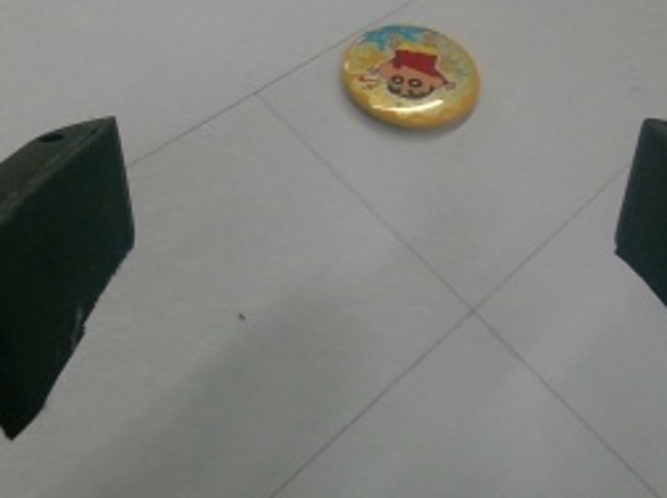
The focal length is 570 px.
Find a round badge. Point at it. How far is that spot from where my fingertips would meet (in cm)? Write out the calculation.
Where the fingertips would meet: pixel (362, 175), depth ≈ 10.8 cm
Round badge: pixel (409, 72), depth ≈ 17.9 cm
Forward = object depth - fingertip depth = 17.9 - 10.8 = 7.1 cm
Right of the fingertips ≈ 1.8 cm
Down from the fingertips ≈ -3.5 cm
Total distance = √(forward² + right² + down²) = √(7.1² + 1.8² + (-3.5)²) = 8.1 cm
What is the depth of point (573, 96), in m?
0.19
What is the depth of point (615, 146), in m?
0.18
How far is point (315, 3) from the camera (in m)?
0.20
